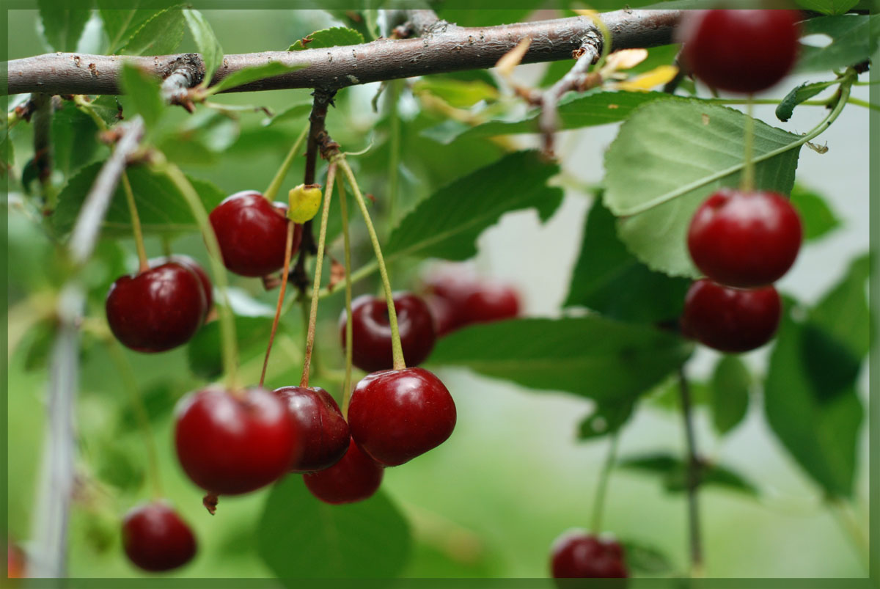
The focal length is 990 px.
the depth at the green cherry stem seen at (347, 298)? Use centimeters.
18.6 centimetres

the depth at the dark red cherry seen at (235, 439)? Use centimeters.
13.7 centimetres

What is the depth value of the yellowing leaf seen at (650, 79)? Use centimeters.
18.6 centimetres

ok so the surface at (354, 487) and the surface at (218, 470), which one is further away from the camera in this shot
the surface at (354, 487)

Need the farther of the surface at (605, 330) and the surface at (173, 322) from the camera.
the surface at (605, 330)

